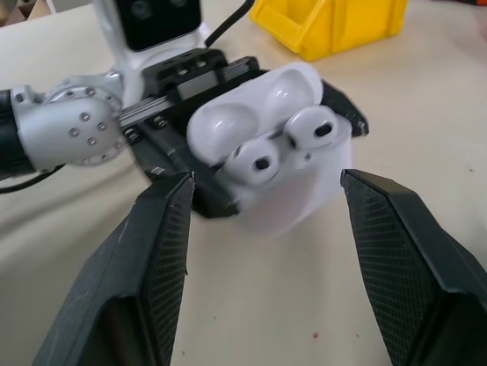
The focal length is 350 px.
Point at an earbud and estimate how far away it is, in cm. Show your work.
Pixel: (312, 128)
Edge pixels: (288, 136), (336, 119)
Size in the image = √((336 - 288)² + (136 - 119)²) = 51 px
Actual size ≈ 2.0 cm
Distance from the camera = focal length × actual size / size in the image = 350 × 2.0 / 51 = 13.7 cm
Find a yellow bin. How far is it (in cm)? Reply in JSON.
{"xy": [323, 9], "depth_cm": 39.1}
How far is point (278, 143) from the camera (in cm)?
13.5
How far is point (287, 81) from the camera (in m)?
0.135
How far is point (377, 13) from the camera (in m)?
0.442
